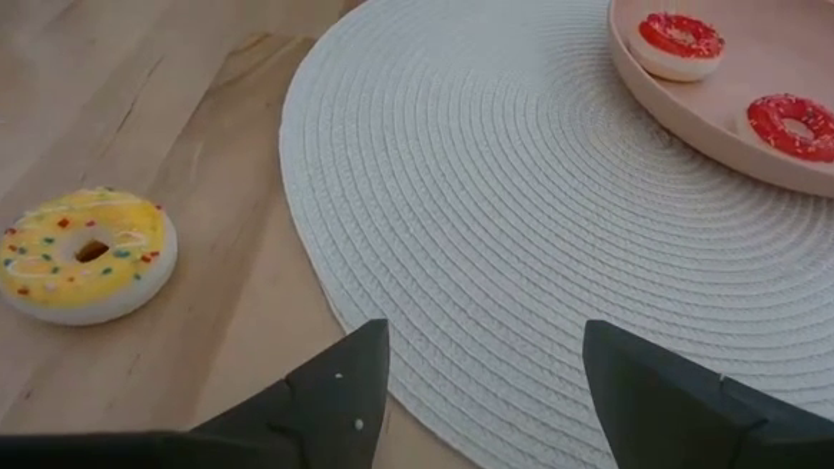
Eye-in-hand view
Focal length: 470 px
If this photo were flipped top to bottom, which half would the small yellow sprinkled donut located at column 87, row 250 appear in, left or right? left
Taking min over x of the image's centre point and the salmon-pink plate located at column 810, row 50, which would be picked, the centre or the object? the centre
